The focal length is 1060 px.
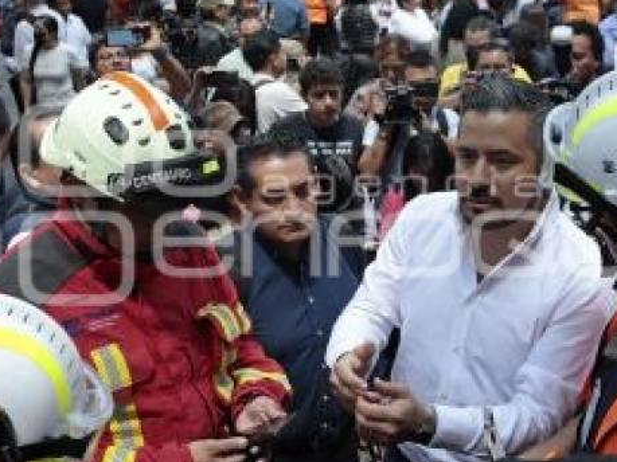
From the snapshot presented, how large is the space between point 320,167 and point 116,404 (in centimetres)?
197

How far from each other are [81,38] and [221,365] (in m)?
7.27

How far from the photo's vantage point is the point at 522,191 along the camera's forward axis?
2.68 m

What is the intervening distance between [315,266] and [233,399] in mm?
753

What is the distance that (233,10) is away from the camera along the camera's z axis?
10173 mm

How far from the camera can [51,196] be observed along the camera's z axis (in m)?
3.75

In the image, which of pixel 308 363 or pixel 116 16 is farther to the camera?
pixel 116 16

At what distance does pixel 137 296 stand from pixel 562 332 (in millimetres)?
1032

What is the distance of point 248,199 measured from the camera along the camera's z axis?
3.42 m

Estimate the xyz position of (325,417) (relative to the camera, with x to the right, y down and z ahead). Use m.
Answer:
(0.05, 0.57, 3.30)

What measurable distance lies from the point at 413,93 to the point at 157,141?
2912 millimetres

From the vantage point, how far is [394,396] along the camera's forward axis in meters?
2.48

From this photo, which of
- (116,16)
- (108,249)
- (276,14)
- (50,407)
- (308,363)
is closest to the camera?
(50,407)

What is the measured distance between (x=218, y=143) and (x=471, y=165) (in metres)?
1.19

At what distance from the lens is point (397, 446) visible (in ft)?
9.55

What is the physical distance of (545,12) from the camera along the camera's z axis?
9953 mm

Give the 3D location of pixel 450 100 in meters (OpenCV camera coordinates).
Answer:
(0.78, -0.72, 5.79)

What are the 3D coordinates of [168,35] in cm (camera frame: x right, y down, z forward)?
(-113, -158, 852)

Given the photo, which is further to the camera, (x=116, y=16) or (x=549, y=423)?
(x=116, y=16)

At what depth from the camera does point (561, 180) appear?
224 centimetres

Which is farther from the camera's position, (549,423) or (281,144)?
(281,144)

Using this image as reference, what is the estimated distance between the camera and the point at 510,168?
8.81 feet

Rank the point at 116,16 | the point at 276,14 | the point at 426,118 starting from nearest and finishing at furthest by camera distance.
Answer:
the point at 426,118
the point at 276,14
the point at 116,16
